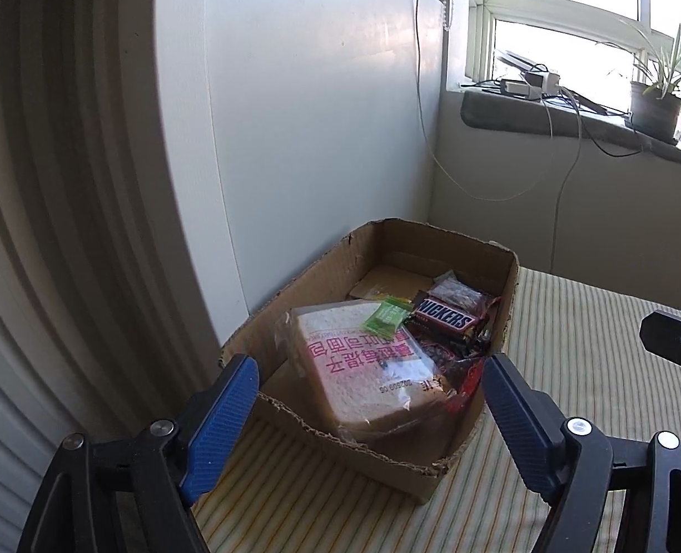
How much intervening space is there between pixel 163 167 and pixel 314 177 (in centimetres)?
16.3

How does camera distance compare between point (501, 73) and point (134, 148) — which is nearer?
point (134, 148)

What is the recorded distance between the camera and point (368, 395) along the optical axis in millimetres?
197

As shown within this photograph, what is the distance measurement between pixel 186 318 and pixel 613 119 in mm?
877

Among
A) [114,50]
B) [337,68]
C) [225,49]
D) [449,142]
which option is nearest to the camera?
[114,50]

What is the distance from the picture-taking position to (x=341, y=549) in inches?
6.25

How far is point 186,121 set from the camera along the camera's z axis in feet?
0.493

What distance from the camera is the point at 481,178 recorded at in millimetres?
674

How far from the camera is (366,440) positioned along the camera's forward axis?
0.618 ft

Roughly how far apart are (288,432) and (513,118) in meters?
0.679

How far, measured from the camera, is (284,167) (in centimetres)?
25.2

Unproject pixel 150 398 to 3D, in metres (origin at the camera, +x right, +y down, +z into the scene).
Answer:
(-0.213, 0.135, 0.320)

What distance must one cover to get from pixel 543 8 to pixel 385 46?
116.0 cm

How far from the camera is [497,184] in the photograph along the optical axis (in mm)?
662

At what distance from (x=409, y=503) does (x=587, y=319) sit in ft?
0.926

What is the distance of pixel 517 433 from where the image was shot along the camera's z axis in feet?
0.244

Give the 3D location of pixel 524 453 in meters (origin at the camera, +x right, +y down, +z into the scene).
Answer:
(0.045, 0.045, 0.068)

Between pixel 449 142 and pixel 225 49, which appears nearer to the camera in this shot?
pixel 225 49

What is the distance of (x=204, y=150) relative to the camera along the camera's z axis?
0.169 m

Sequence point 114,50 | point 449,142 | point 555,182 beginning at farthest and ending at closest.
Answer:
point 449,142 → point 555,182 → point 114,50

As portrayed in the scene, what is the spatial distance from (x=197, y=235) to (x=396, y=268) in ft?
0.858

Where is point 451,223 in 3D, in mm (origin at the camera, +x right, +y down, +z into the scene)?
(258, -125, 765)
